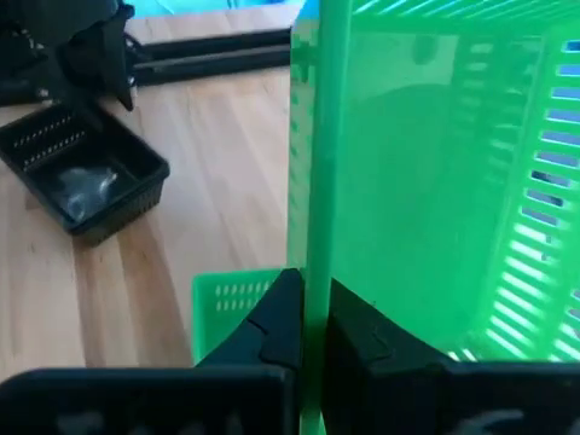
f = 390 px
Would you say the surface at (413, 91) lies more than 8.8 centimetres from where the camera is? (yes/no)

Yes

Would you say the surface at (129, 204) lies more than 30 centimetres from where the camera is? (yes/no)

Yes

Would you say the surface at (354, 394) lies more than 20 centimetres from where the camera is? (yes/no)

No

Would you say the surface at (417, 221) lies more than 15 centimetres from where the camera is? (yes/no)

Yes

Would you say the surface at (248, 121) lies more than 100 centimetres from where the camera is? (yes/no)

No

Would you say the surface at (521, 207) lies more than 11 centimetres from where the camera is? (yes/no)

Yes

